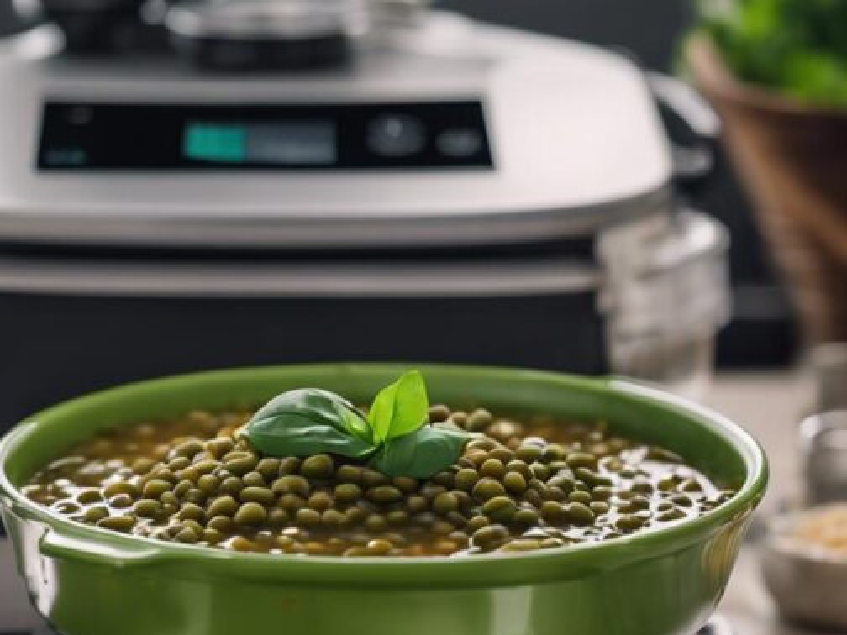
> what's the gap in depth from the bowl rim at (392, 570) to the appliance lid at (273, 141)
Give it in m. Return JSON.
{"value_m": 0.30}
> If I'm looking through this camera, how far away is the basil sprig at (360, 434)? Give it in m. Return JSON.
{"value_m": 1.14}
> Which has more distance from the camera: the digital display screen at (264, 135) or the green ceramic bowl at (382, 600)? Return JSON.
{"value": "digital display screen"}
> How much larger is the depth of the surface at (595, 239) than that of the surface at (291, 493)? Give it in m. Return JSON.
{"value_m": 0.20}
> Which of these two is further from the camera: the surface at (168, 301), the surface at (704, 73)? Return JSON.
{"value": "surface at (704, 73)"}
> I want to know how far the basil sprig at (360, 434) is from the digital display screen at (264, 135). Give it in m. Return JSON.
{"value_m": 0.27}
